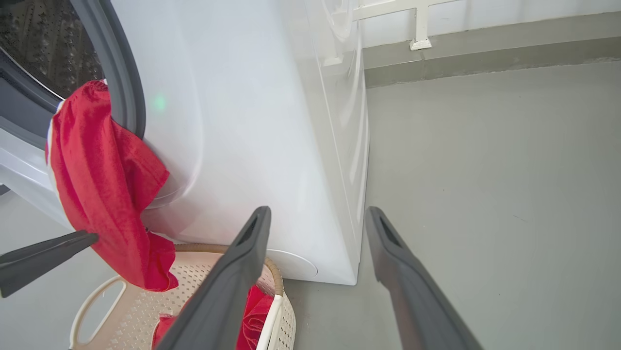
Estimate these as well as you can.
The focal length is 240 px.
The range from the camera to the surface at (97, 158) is 0.238 m.
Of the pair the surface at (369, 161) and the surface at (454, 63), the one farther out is the surface at (454, 63).
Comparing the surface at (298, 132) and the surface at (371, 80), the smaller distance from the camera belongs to the surface at (298, 132).
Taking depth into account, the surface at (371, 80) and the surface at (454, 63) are 0.272 m apart.
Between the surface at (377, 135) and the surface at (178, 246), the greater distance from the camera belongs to the surface at (377, 135).
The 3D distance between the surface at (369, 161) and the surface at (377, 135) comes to 0.107 m.
